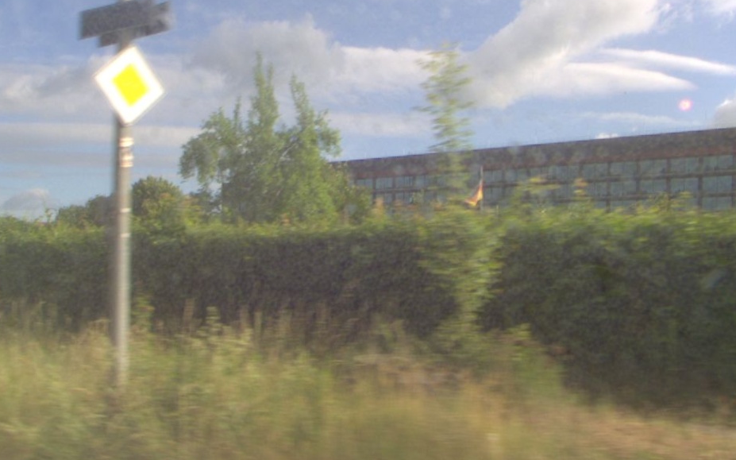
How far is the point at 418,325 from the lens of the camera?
1024 centimetres

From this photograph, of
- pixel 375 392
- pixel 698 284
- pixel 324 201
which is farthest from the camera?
pixel 324 201

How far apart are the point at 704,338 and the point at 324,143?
11.2m

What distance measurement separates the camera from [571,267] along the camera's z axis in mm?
9326

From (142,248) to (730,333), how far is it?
27.6 ft

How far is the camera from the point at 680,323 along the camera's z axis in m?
8.83

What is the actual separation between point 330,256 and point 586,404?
405 cm

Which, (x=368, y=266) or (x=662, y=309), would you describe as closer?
(x=662, y=309)

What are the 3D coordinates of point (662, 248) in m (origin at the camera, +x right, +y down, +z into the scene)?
(3.25, 0.21, 9.09)

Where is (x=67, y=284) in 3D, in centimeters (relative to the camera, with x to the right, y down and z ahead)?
(-530, 92, 1321)

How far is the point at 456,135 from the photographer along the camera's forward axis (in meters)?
7.49

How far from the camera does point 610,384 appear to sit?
895 centimetres

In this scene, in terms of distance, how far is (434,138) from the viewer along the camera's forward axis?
296 inches

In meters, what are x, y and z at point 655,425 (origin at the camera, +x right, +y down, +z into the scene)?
(2.66, 1.76, 7.53)

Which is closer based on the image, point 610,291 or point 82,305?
point 610,291

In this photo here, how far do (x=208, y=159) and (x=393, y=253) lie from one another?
7.77m

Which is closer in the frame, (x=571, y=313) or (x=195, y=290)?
(x=571, y=313)

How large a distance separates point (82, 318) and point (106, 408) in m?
6.55

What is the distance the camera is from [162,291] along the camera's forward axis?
39.7 ft

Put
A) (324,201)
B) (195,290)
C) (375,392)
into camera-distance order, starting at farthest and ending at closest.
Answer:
(324,201) → (195,290) → (375,392)

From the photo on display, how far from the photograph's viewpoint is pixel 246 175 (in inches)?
693

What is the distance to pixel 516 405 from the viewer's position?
6958mm

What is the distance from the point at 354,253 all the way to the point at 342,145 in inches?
330
